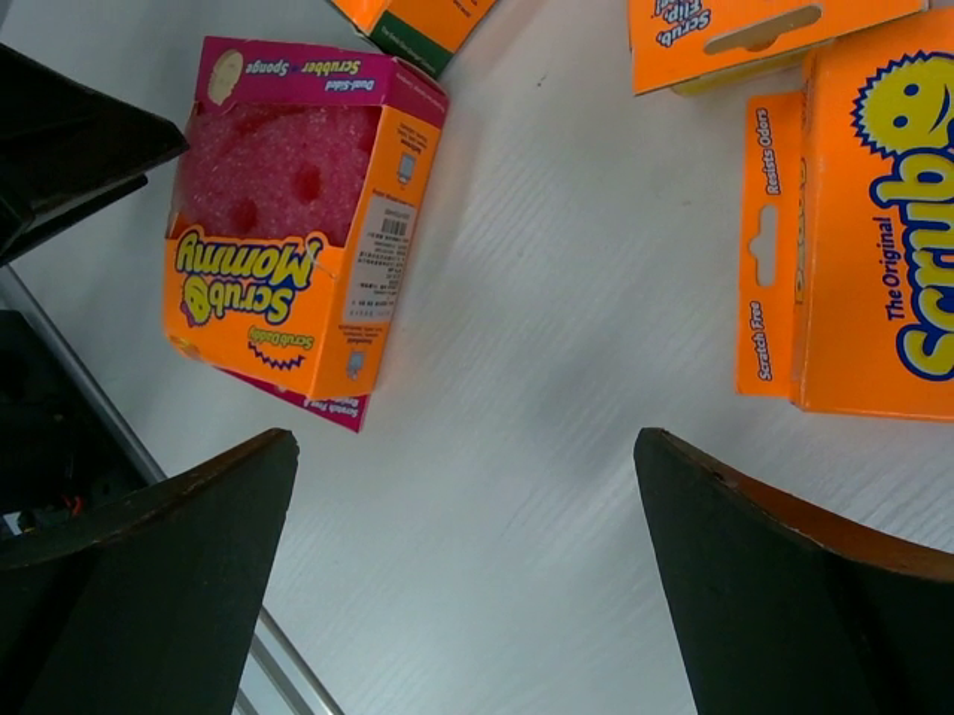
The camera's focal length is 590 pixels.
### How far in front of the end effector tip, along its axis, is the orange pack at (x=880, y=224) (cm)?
3.9 cm

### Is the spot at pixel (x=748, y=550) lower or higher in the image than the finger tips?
lower

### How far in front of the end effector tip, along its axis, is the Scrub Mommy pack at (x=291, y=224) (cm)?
10.7 cm

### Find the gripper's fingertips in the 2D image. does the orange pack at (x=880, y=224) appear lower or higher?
higher

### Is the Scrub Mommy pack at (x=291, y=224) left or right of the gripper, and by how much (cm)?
6.8 cm to the left

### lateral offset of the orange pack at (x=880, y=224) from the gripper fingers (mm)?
105 mm to the right

